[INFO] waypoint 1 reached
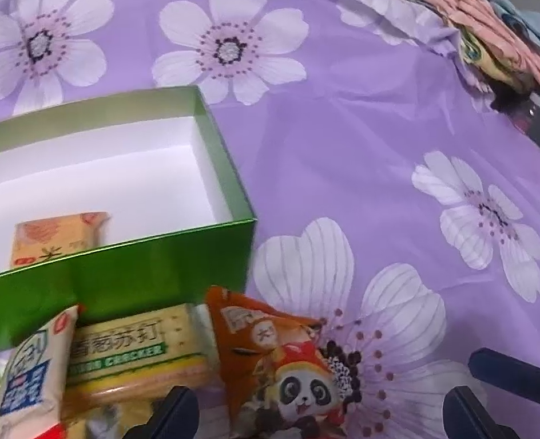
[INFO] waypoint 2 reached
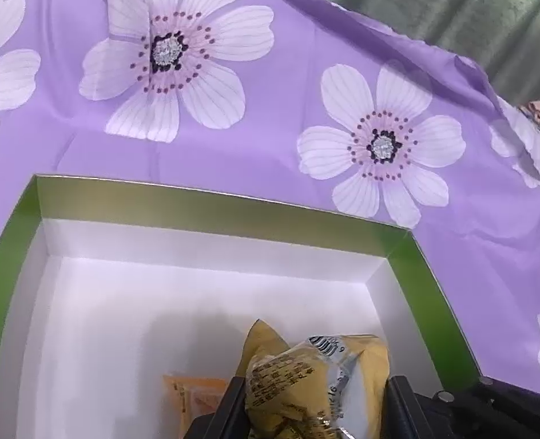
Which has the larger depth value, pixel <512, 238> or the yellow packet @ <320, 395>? Pixel <512, 238> is the farther one.
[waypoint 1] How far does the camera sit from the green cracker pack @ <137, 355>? Around 16.2 cm.
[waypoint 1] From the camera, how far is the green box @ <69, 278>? Close to 15.5 cm.
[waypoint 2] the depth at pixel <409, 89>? 40.4 cm.
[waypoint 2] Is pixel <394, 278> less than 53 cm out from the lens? yep
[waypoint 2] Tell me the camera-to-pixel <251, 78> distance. Maybe 37.0 cm.
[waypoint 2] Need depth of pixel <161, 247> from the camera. 21.5 cm, roughly.
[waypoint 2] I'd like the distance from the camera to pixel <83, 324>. Its depth is about 17.7 cm.
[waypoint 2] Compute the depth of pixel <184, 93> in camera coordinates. Looks like 36.0 cm.
